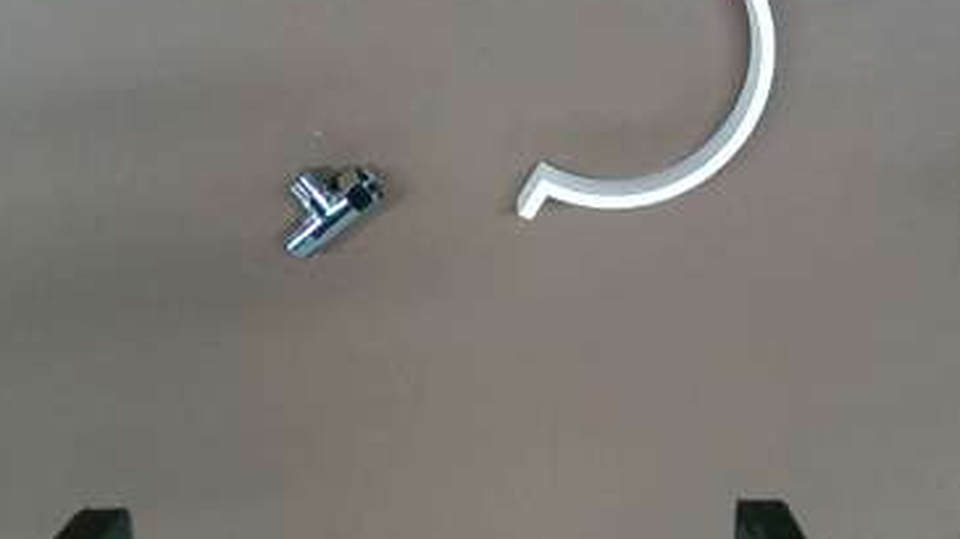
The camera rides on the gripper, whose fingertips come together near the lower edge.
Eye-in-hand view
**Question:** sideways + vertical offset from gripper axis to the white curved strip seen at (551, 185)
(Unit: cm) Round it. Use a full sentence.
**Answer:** Pointing the fingers straight at the white curved strip seen at (551, 185) calls for a shift of 4 cm to the right and 1 cm up.

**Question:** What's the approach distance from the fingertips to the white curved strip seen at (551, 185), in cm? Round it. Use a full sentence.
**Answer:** In the gripper's forward direction, the gap from the tips to the white curved strip seen at (551, 185) measures 38 cm.

